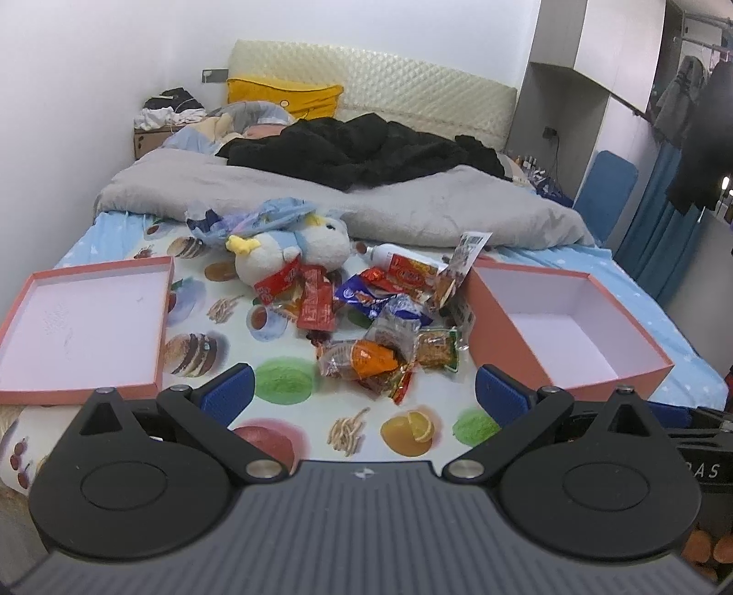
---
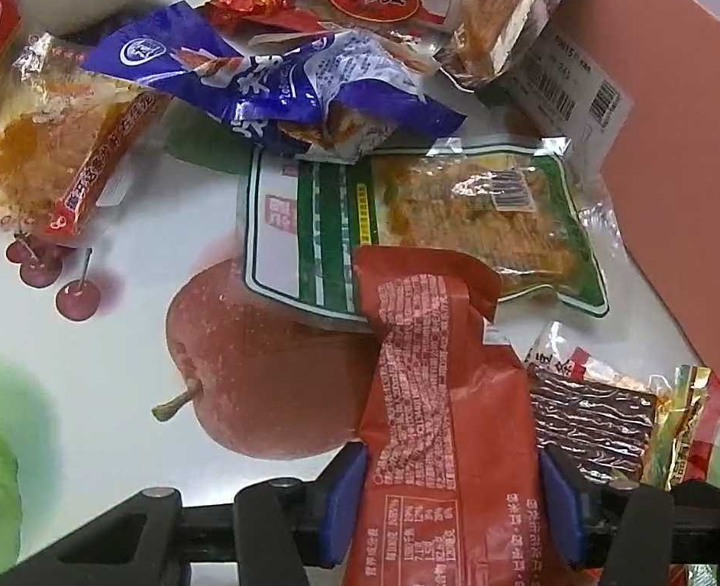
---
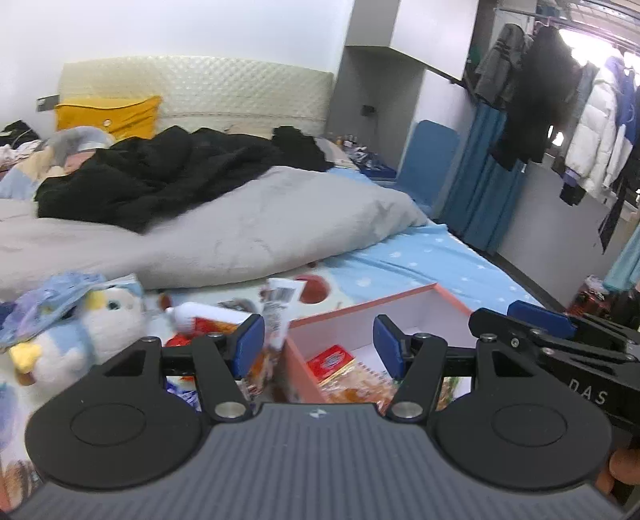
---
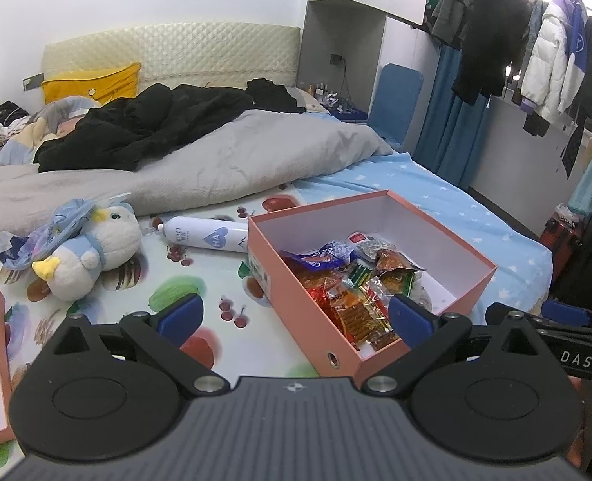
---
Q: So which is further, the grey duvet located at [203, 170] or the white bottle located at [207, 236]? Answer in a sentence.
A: Looking at the grey duvet located at [203, 170] and the white bottle located at [207, 236], the one further back is the grey duvet.
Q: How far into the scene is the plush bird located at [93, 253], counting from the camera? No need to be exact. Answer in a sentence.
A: The plush bird located at [93, 253] lies at roughly 430 mm from the camera.
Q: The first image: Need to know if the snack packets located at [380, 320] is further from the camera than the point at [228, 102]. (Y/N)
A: N
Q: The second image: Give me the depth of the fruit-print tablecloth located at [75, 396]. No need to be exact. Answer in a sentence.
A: By my estimate, the fruit-print tablecloth located at [75, 396] is 171 mm from the camera.
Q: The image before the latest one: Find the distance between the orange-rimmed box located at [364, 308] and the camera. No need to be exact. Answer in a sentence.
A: From where the picture was taken, the orange-rimmed box located at [364, 308] is about 468 mm away.
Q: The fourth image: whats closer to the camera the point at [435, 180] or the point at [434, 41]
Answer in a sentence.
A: Depth-wise, of the point at [435, 180] and the point at [434, 41], the nearer is the point at [435, 180].
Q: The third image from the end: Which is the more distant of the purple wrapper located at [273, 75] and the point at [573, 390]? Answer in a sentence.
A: Measured from the camera, the farther of the purple wrapper located at [273, 75] and the point at [573, 390] is the purple wrapper located at [273, 75].
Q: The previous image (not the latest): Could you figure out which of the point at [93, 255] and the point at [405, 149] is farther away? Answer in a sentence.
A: From the camera's viewpoint, the farther of the point at [93, 255] and the point at [405, 149] is the point at [405, 149].
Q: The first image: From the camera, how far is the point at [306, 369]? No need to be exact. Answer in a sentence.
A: The point at [306, 369] has a depth from the camera of 482 mm.
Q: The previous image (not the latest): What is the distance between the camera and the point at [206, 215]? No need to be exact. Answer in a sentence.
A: The depth of the point at [206, 215] is 672 mm.
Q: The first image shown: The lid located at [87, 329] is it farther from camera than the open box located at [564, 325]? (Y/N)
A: N
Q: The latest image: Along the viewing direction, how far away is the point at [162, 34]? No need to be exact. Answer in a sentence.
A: Along the camera's viewing axis, the point at [162, 34] is 1414 mm out.
